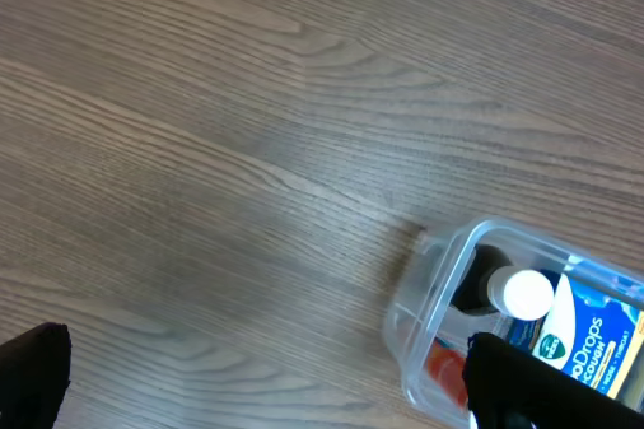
<question>How far away along the pointing direction is the bottle @ 509,289 from the gripper fingertips? Answer in millimetres. Return JSON.</question>
<answer>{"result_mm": 120}</answer>
<question>Give the distance from the end effector fingertips to the container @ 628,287. Answer in millimetres. Return JSON.</question>
<answer>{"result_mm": 364}</answer>
<question>How far is the bottle @ 509,289 displaced sideways from the gripper fingers? Answer in millimetres. Return JSON. Use signs: + is right.</question>
<answer>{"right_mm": 141}</answer>
